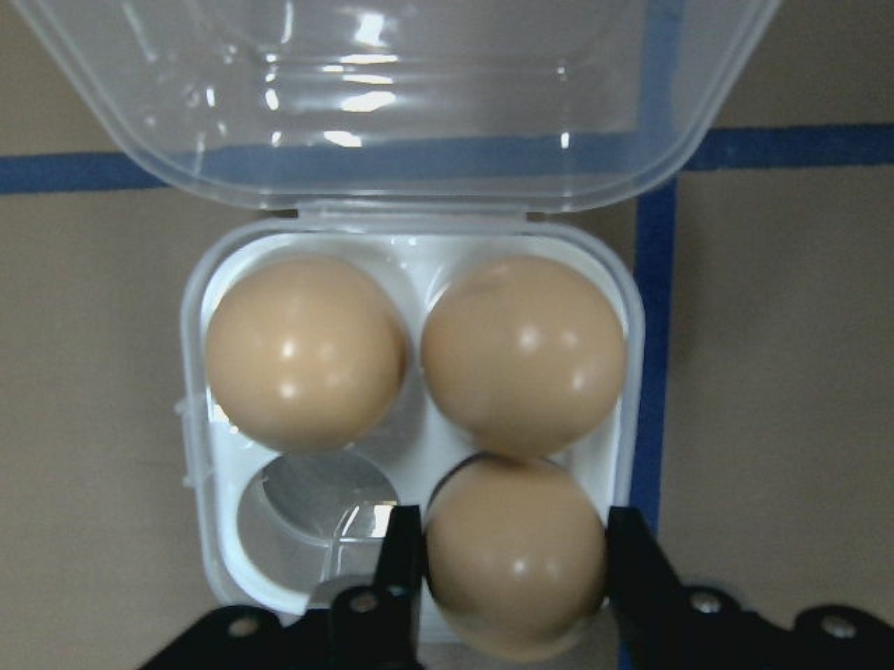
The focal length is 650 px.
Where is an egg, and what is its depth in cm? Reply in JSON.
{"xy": [305, 341], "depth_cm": 12.1}
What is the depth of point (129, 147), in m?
0.17
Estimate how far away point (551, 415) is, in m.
0.12
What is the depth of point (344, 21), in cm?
16.0
